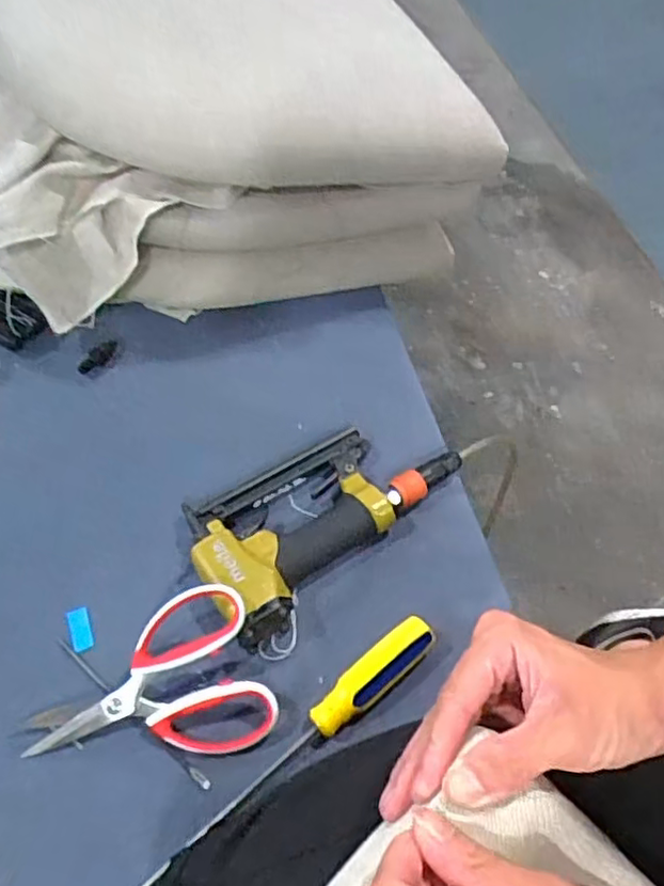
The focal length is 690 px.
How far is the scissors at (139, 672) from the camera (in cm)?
52.0
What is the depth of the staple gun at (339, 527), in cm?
61.4
